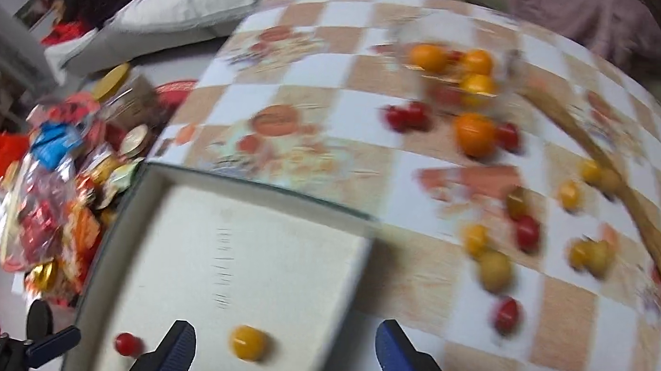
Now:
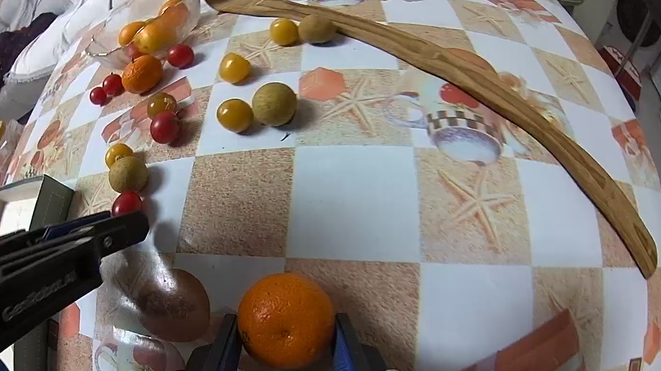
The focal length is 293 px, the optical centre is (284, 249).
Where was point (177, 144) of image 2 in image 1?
[526, 251]
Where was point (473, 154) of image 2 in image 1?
[653, 322]
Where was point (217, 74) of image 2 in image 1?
[546, 184]
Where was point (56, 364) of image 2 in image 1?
out of view
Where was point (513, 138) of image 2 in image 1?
out of view
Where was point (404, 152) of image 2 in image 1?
[634, 315]
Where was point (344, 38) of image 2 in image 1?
[616, 196]
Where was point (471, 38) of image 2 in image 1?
out of view
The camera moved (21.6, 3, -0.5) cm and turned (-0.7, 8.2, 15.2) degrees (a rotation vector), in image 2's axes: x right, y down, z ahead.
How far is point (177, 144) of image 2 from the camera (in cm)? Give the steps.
Same point in image 1: (526, 251)
Lens distortion: too large to triangulate
Depth by eye ≈ 18.2 cm
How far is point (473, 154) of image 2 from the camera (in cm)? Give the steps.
Same point in image 1: (653, 322)
Lens distortion: too large to triangulate
Depth by eye ≈ 13.2 cm
